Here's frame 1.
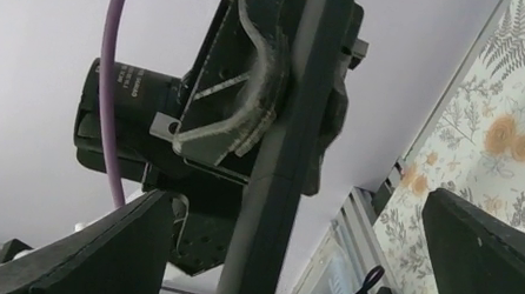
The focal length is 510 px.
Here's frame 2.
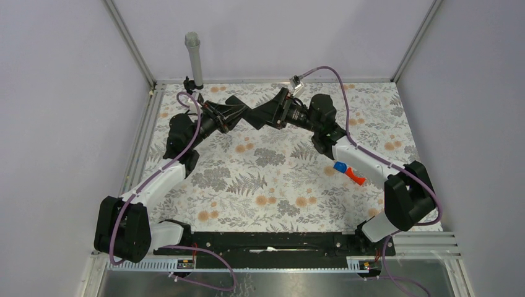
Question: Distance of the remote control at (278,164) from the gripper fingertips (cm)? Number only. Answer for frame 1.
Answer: 1.6

